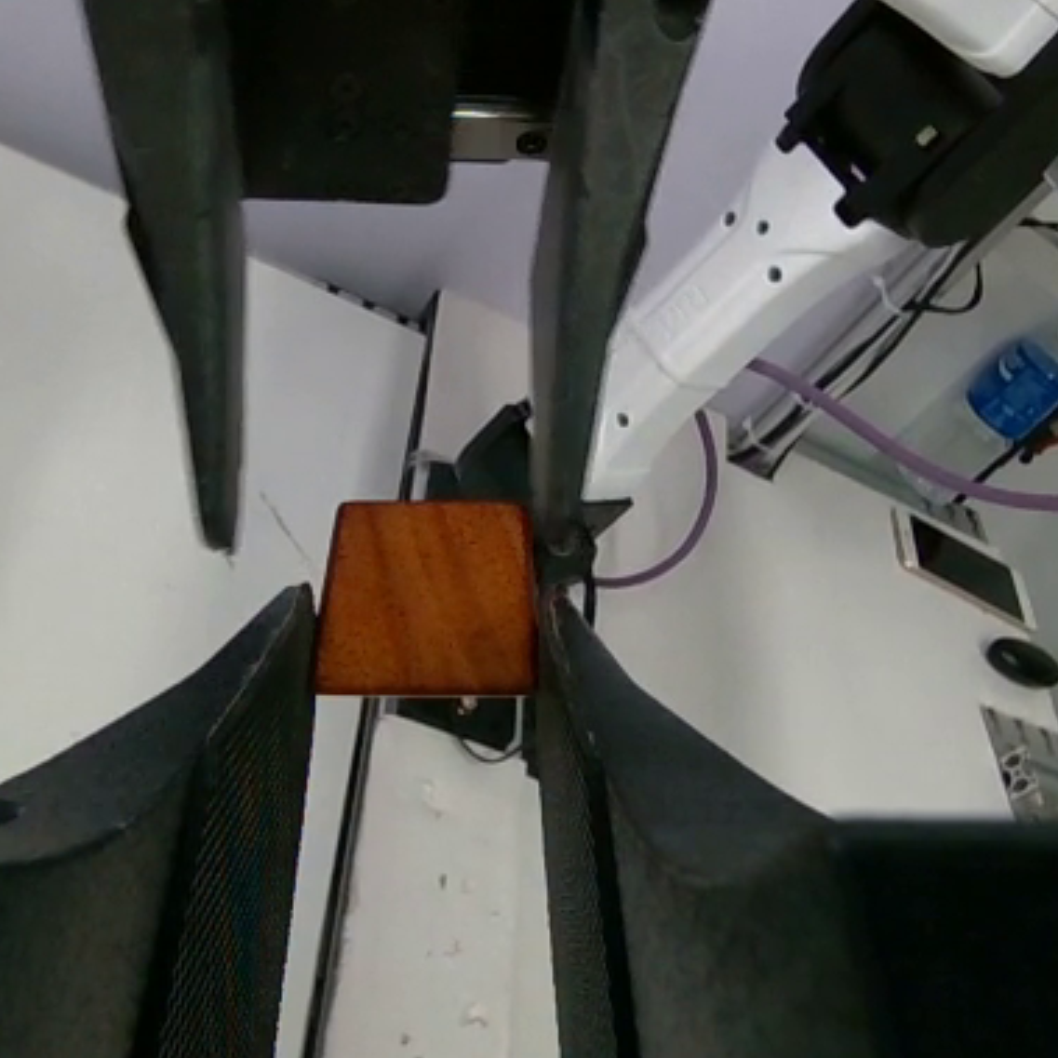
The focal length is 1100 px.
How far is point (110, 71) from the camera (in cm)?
14.5
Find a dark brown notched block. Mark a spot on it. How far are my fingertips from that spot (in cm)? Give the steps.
Where the fingertips would meet: at (424, 608), depth ≈ 14.9 cm
Dark brown notched block: at (431, 582), depth ≈ 15.0 cm
Forward = object depth − fingertip depth = 15.0 − 14.9 = 0.1 cm
Right of the fingertips ≈ 0.1 cm
Down from the fingertips ≈ -0.4 cm
Distance = √(forward² + right² + down²) = √(0.1² + 0.1² + (-0.4)²) = 0.4 cm
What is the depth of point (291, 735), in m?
0.09
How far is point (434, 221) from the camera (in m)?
0.82
